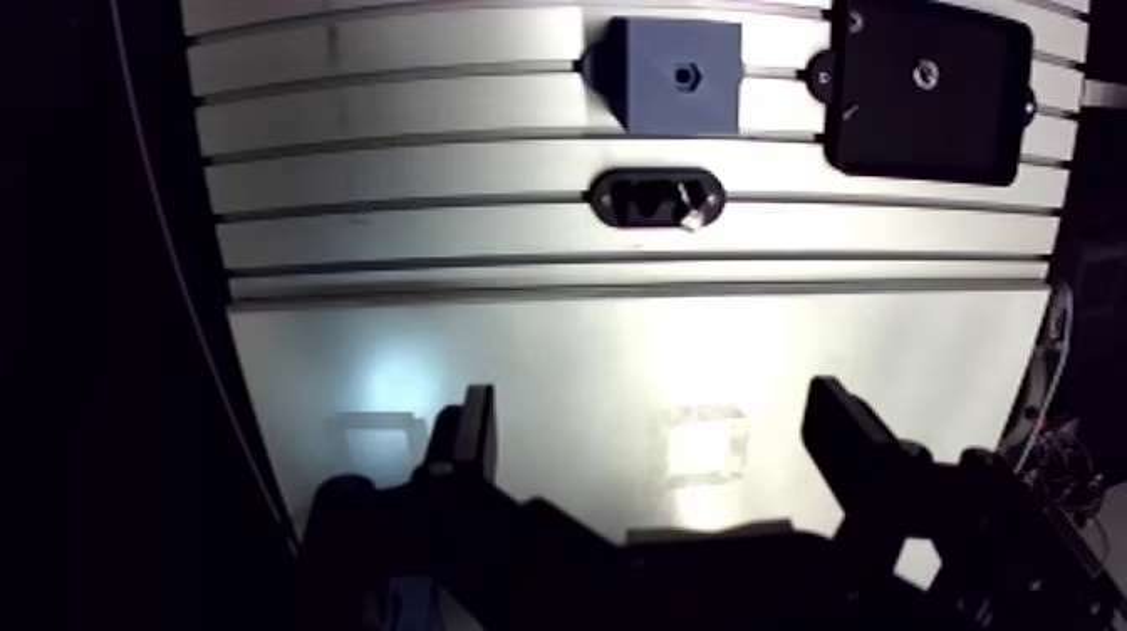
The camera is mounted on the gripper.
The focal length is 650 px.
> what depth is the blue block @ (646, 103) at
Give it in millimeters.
384 millimeters
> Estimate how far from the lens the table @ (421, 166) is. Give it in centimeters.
47.1 centimeters
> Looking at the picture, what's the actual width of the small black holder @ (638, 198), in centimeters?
4.5 centimeters
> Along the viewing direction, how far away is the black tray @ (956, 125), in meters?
0.448 meters
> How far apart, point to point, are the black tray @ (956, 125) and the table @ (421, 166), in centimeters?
45.0 centimeters
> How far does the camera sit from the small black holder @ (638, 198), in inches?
18.7 inches
